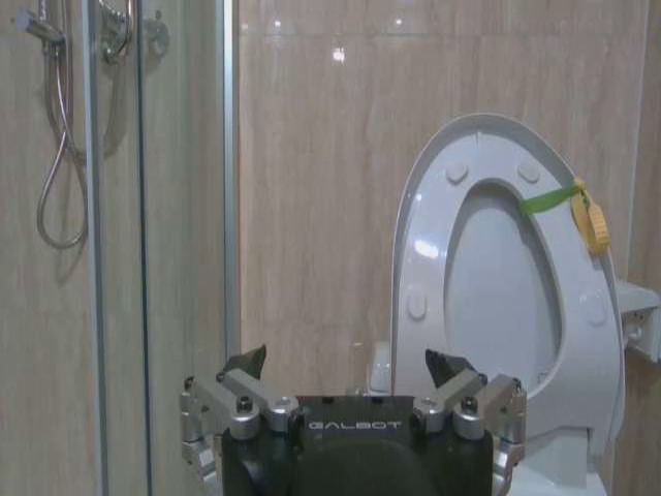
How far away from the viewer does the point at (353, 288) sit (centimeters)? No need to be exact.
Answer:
~93cm
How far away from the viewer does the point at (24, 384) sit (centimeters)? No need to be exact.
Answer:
~101cm
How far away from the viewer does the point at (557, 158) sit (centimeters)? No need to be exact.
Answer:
~63cm
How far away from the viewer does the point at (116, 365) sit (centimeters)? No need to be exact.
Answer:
~53cm
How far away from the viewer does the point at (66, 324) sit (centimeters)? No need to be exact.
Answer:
~100cm
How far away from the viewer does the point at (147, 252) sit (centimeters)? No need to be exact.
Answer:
~59cm
